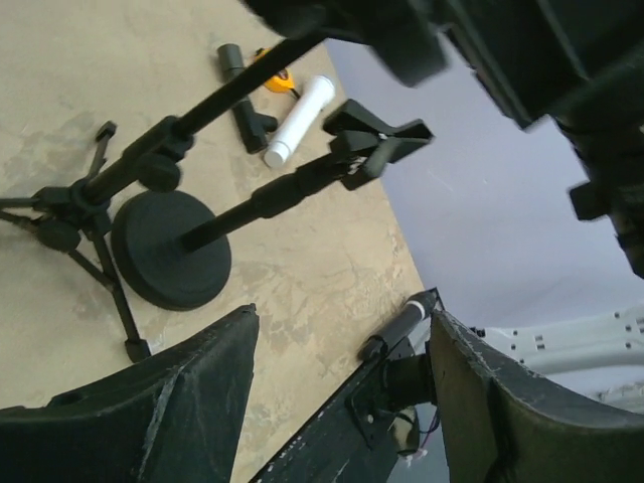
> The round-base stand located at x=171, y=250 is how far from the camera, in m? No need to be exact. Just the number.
0.38
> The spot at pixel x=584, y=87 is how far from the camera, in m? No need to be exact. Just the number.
0.13
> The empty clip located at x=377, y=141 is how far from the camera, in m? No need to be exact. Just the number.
0.27
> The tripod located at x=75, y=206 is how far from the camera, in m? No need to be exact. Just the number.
0.26
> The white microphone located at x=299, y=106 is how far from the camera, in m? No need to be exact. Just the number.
0.61
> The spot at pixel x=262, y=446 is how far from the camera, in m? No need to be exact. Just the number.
0.40
